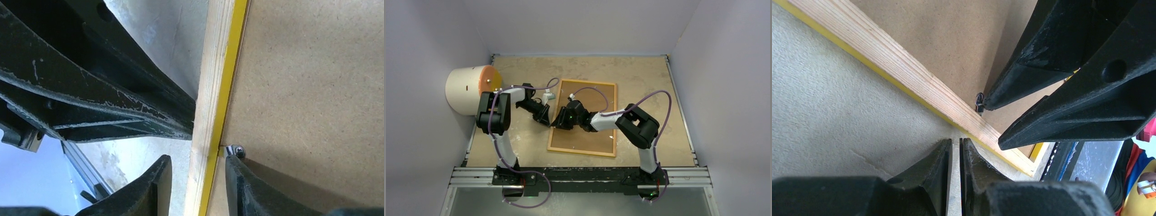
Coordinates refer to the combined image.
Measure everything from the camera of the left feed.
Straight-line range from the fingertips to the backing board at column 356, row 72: 8.7cm.
